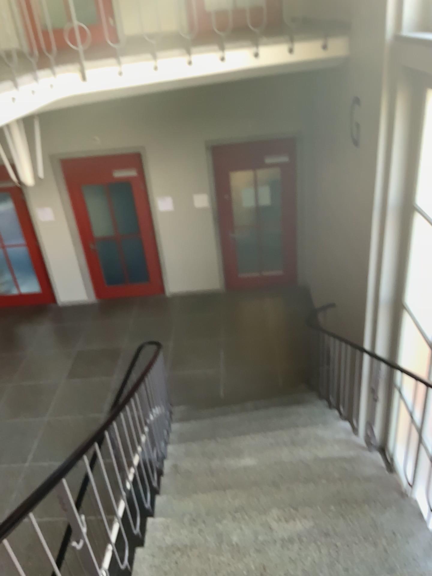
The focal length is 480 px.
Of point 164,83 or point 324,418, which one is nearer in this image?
point 164,83

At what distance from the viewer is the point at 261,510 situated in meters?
2.93

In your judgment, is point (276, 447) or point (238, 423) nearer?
point (276, 447)

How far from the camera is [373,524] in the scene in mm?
2691

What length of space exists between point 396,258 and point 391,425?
1.37 metres

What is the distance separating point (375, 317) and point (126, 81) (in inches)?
112

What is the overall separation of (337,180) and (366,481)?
8.76 ft

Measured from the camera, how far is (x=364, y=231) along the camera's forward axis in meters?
4.14

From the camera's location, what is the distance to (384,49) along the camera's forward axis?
3297 mm

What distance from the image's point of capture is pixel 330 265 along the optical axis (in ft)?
16.2

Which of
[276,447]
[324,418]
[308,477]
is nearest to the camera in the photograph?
[308,477]

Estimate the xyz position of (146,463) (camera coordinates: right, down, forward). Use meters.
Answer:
(-0.51, 1.27, 3.47)

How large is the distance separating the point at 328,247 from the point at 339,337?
3.03 ft

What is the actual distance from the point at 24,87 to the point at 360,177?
2.67m

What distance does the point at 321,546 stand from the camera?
247cm

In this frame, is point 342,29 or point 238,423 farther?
point 238,423

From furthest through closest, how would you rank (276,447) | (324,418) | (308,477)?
(324,418)
(276,447)
(308,477)

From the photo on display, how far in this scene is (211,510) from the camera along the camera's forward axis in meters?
3.01

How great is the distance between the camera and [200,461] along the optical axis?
3.80m

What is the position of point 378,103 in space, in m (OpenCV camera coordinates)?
(1.21, -1.37, 3.63)

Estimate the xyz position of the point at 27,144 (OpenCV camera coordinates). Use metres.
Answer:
(-1.87, -1.40, 4.77)

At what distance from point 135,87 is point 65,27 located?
70 cm

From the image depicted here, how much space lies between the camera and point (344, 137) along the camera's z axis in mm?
4234
